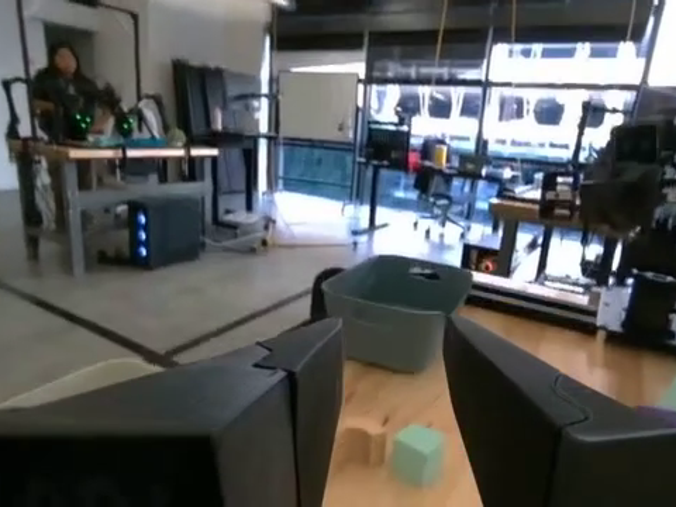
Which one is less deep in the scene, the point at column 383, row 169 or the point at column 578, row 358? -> The point at column 578, row 358
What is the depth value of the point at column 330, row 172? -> Roughly 5.0 m
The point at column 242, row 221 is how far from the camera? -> Roughly 4.1 m
